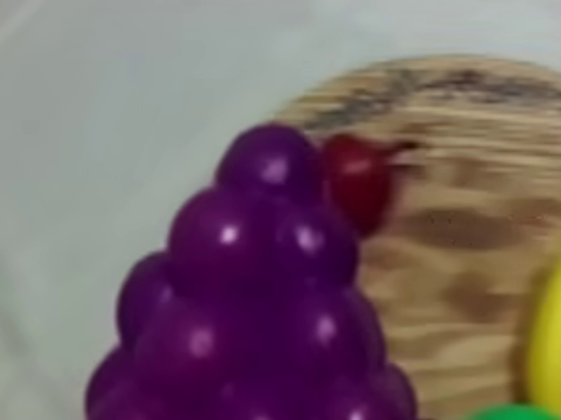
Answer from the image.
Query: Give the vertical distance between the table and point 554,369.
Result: 3.4 centimeters.
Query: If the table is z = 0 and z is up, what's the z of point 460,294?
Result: 0.0 centimeters.
